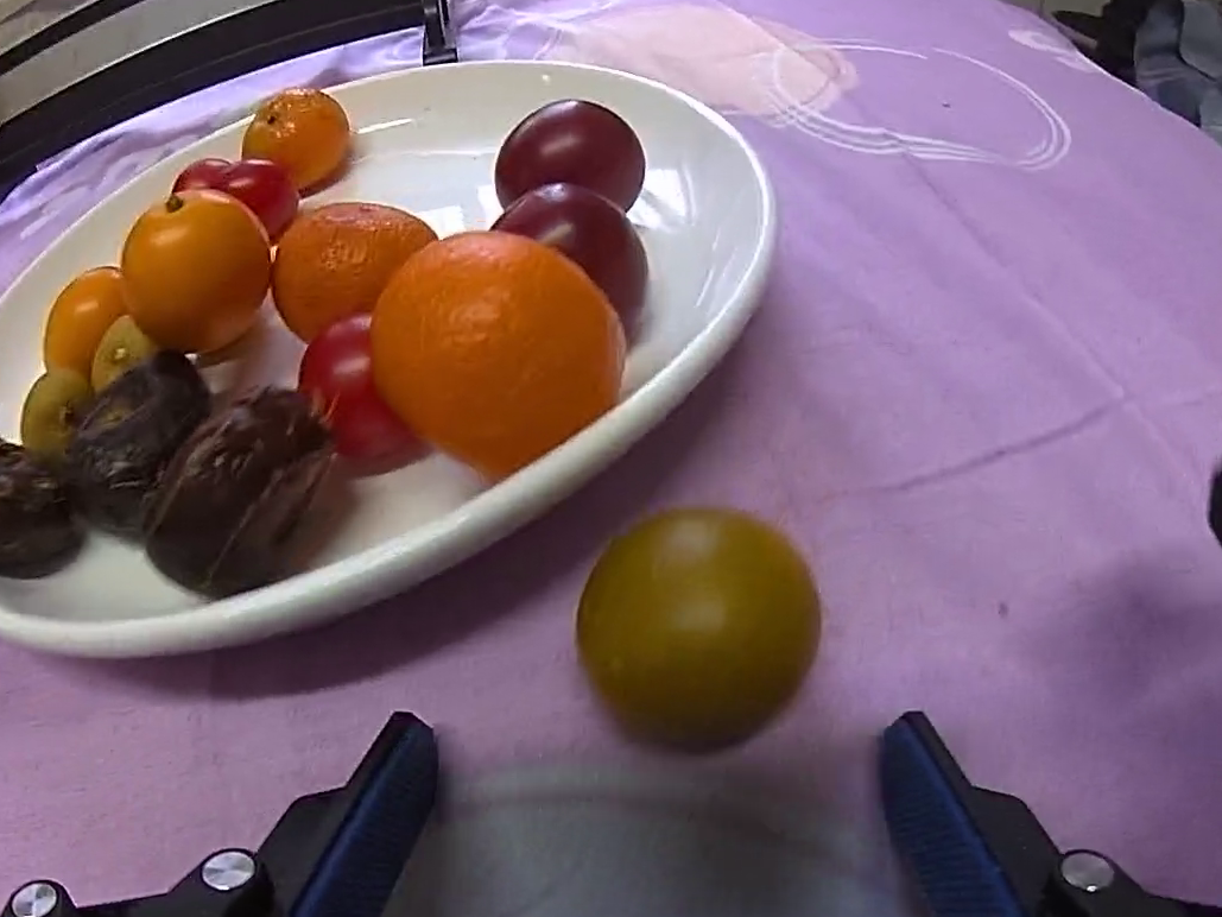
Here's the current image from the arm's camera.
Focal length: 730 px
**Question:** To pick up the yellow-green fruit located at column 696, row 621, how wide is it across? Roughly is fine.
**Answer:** Approx. 0.04 metres

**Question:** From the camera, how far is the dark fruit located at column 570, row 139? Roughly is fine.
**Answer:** Approx. 0.17 metres

